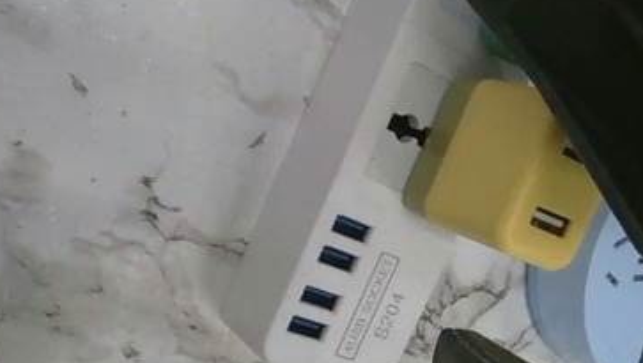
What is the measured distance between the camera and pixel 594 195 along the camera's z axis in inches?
7.60

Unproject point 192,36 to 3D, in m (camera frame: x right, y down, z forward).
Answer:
(-0.036, -0.040, 0.215)

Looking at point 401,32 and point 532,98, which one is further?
point 401,32

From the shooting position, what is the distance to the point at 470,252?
11.05 inches

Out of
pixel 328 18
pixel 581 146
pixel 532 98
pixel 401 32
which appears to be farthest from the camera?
pixel 328 18

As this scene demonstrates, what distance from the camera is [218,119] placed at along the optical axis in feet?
0.73

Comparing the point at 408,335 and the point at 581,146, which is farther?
the point at 408,335

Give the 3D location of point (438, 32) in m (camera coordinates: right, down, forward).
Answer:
(0.031, -0.040, 0.217)

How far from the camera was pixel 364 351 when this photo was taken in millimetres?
230

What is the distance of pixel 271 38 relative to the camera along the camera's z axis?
0.744 feet

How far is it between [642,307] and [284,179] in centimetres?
14.6

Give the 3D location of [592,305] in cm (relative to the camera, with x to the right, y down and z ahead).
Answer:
(9.4, 4.4, 27.4)

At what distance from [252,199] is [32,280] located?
6.9 cm

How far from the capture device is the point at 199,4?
214 mm

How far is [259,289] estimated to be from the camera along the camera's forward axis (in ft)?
0.74

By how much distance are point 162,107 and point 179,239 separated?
40 millimetres

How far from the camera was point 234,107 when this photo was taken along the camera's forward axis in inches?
8.88

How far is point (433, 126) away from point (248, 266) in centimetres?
6.8

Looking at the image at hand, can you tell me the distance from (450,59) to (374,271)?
63 mm

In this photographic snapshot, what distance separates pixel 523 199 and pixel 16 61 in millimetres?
131

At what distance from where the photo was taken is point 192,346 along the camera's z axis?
0.775ft

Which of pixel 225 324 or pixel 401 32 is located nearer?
pixel 401 32

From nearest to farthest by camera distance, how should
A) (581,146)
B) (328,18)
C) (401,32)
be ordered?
(581,146)
(401,32)
(328,18)
